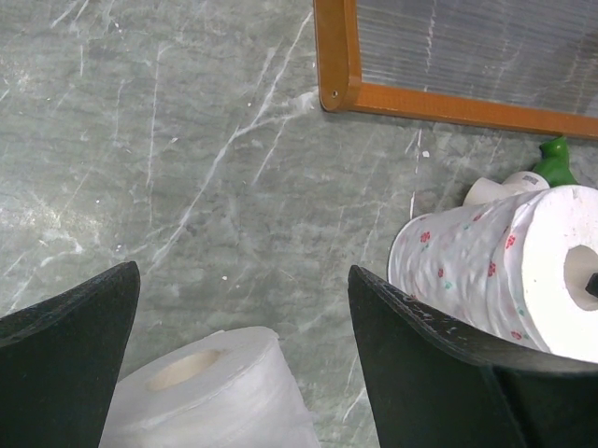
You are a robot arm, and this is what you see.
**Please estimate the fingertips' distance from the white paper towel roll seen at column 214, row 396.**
About 58 millimeters.

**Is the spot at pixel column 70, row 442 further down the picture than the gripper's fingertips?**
Yes.

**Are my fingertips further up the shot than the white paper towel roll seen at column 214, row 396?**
Yes.

